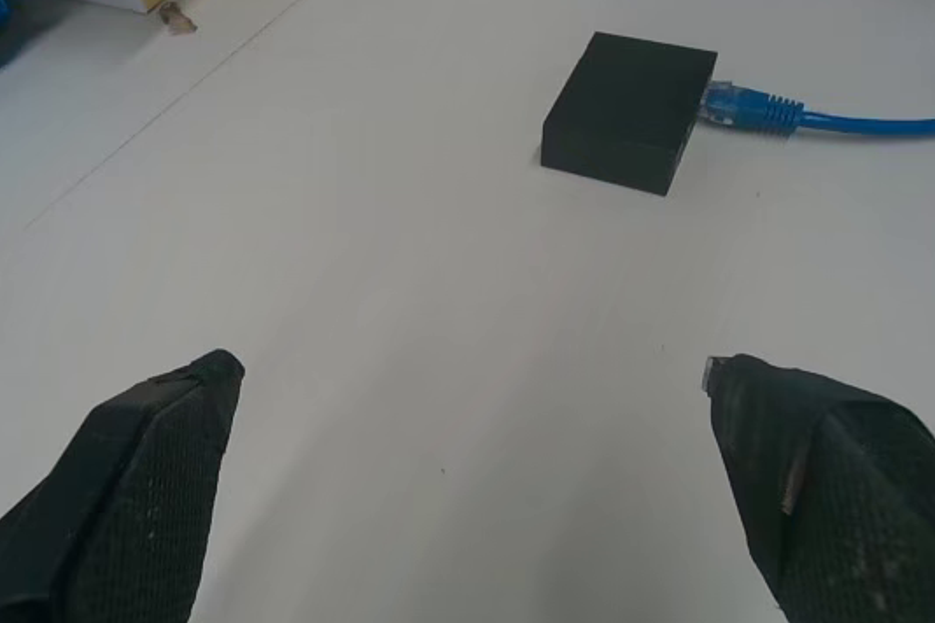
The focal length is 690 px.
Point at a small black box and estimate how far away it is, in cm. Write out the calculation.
Position in the image: (620, 119)
Edges: (563, 93), (692, 125)
Apparent size = √((692 − 563)² + (125 − 93)²) = 133 px
Actual size ≈ 4.3 cm
Distance from the camera = focal length × actual size / apparent size = 690 × 4.3 / 133 = 22.3 cm
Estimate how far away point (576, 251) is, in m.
0.219
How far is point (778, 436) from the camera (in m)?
0.080
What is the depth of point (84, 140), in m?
0.286
